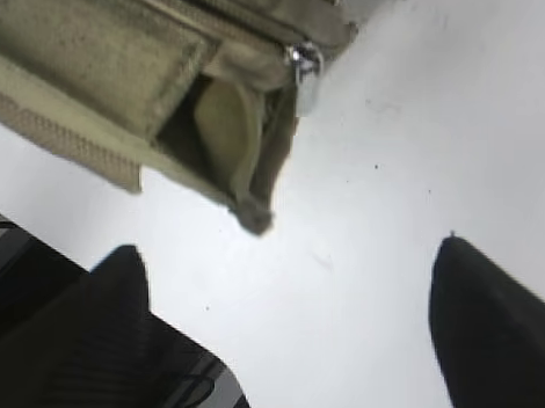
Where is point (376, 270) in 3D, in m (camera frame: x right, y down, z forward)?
(0.062, 0.039, 0.338)

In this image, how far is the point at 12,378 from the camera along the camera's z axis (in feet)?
0.248

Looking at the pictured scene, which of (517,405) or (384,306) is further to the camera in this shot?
(384,306)

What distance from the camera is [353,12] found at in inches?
12.19

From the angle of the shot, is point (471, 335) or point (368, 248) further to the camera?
point (368, 248)

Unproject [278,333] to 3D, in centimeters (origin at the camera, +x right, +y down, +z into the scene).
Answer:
(0.4, 8.1, 36.1)

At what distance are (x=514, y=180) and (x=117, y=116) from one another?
9.26 inches

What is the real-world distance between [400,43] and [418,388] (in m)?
0.204

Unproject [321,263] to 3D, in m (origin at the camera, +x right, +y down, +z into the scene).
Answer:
(0.030, 0.036, 0.345)

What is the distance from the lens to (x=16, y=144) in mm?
376

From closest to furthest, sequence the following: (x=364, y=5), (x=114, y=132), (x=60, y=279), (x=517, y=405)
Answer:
(x=517, y=405)
(x=114, y=132)
(x=364, y=5)
(x=60, y=279)

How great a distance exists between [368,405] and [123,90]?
276 millimetres

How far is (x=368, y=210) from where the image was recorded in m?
0.332

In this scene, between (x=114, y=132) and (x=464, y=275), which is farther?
(x=114, y=132)

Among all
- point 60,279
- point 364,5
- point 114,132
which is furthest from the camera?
point 60,279

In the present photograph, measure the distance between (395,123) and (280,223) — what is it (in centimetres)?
9.1

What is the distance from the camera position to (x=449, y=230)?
0.323m

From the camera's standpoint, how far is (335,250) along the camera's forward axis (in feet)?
1.120

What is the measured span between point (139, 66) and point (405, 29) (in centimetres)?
20.1

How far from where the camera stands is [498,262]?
321mm

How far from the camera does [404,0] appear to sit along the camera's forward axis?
0.302m

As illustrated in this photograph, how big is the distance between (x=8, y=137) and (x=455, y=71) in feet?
0.922

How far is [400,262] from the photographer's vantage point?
33.3cm
